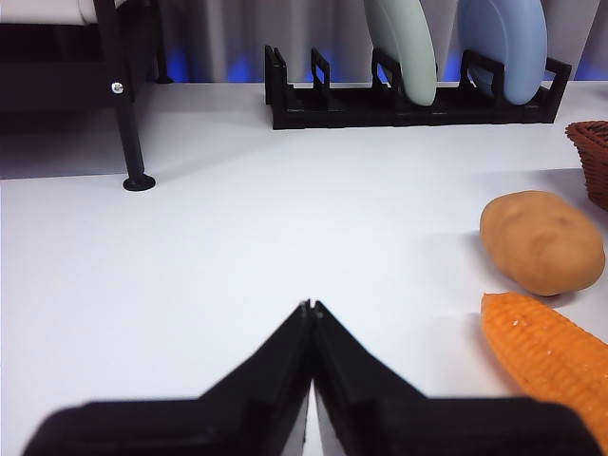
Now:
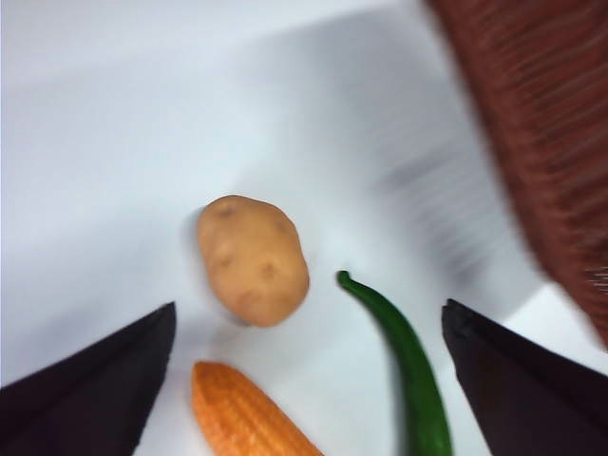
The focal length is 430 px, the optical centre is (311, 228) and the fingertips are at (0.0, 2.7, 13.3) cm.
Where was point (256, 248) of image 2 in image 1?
[546, 205]
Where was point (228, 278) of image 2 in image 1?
[519, 228]
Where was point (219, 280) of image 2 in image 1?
[510, 231]
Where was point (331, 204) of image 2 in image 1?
out of view
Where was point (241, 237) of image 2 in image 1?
[530, 199]
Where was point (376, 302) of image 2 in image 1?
out of view
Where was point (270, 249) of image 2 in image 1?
[560, 207]
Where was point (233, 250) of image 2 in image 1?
[523, 208]
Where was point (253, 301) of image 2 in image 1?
[548, 241]
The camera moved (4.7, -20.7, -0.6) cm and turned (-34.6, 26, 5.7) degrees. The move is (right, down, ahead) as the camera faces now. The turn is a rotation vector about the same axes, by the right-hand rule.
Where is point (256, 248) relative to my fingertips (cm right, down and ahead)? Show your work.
In image 1: (546, 205)
Lens distortion: small
Without the rotation = (546, 205) rotated by (34.6, -26, -5.7) degrees = (336, -99)
Parallax in y = -99 - 248 = -347 px
Pixels from centre = -99 - 228 = -327 px
Depth = (focal length * move down - pixels from centre * move ahead) / parallax = (430 * (-20.7) - (-327) * (-0.6)) / (-347) = (-8901 - 196.2) / (-347) = -9097.2 / (-347) = 26.2 cm
Right of the camera = (x - centre x) * depth / focal length = (256 - 311) * 26.2 / 430 = -3.4 cm
Down from the camera = (y - centre y) * depth / focal length = (248 - 228) * 26.2 / 430 = 1.2 cm
Offset = (right, down, depth) - fingertips = (-3.4, 1.2, 26.2) - (0.0, 2.7, 13.3) = (-3.4, -1.5, 12.9) cm
Is that point where the fingertips would close? no
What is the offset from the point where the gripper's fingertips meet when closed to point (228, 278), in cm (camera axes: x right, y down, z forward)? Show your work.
In image 1: (519, 228)
Lens distortion: small
Without the rotation = (519, 228) rotated by (34.6, -26, -5.7) degrees = (308, -70)
Parallax in y = -70 - 278 = -348 px
Pixels from centre = -70 - 228 = -298 px
Depth = (focal length * move down - pixels from centre * move ahead) / parallax = (430 * (-20.7) - (-298) * (-0.6)) / (-348) = (-8901 - 178.8) / (-348) = -9079.8 / (-348) = 26.1 cm
Right of the camera = (x - centre x) * depth / focal length = (228 - 311) * 26.1 / 430 = -5.0 cm
Down from the camera = (y - centre y) * depth / focal length = (278 - 228) * 26.1 / 430 = 3.0 cm
Offset = (right, down, depth) - fingertips = (-5.0, 3.0, 26.1) - (0.0, 2.7, 13.3) = (-5.0, 0.3, 12.8) cm
Is that point where the fingertips would close? no
